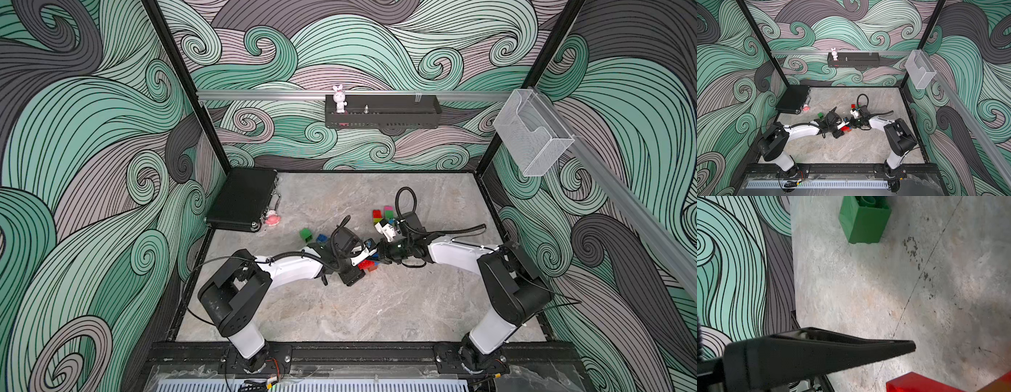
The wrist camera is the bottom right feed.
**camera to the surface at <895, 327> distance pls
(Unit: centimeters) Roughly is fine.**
22

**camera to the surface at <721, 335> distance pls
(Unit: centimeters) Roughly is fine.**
70

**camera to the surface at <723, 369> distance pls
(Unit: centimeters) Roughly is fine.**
12

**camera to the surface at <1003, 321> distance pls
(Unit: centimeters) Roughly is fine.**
12

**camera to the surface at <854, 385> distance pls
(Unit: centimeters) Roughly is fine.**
33

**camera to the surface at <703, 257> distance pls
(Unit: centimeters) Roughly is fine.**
63

